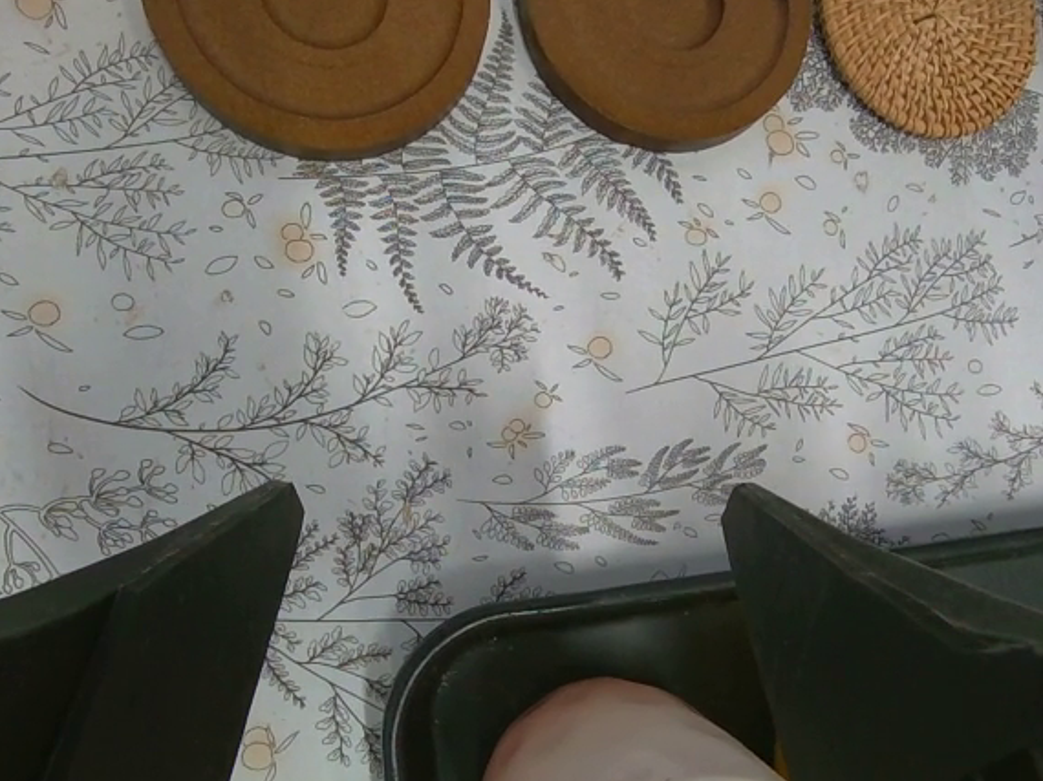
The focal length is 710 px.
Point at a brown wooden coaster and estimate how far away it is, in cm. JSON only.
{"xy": [330, 61], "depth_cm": 22.7}
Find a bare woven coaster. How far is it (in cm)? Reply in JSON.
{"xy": [932, 39], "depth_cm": 27.8}
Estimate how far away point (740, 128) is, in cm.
25.4
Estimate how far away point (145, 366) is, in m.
0.220
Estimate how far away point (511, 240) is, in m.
0.245
